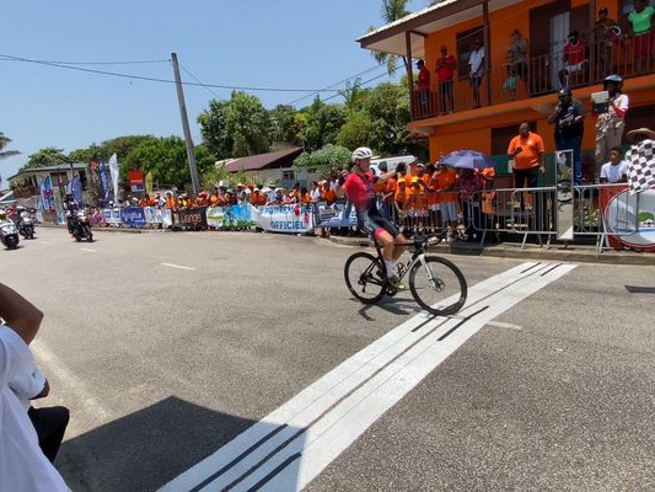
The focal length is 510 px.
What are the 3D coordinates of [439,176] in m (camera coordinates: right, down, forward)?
(2.46, -1.53, 11.23)

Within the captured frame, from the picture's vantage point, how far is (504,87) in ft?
50.3

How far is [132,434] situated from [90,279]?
25.0 feet

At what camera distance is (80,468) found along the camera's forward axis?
3.49m

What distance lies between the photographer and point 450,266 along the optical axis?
5.94m

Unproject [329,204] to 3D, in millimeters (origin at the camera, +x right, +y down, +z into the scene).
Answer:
(70, -1187, 14712)

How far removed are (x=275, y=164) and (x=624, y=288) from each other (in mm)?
39243

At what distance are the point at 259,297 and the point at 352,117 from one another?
3796 cm

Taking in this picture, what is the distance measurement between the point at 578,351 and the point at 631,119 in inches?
463

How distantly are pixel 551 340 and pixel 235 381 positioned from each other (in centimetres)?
300

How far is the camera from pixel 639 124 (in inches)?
537

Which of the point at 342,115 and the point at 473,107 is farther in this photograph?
the point at 342,115

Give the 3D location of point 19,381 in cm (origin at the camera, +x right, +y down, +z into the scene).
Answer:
(-132, 58, 217)

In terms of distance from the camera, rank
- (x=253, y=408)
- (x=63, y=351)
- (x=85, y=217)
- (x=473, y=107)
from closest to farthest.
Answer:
(x=253, y=408), (x=63, y=351), (x=473, y=107), (x=85, y=217)

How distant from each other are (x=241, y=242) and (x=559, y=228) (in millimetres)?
9006

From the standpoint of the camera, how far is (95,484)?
10.8 feet

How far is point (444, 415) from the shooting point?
12.1ft

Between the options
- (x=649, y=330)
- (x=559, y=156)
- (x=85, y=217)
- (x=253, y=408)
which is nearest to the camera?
(x=253, y=408)

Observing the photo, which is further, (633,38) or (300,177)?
(300,177)

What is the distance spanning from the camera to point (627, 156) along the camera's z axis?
8178 millimetres

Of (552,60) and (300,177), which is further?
(300,177)

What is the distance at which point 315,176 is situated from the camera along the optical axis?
40057mm

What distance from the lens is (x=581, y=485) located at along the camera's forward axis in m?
2.81
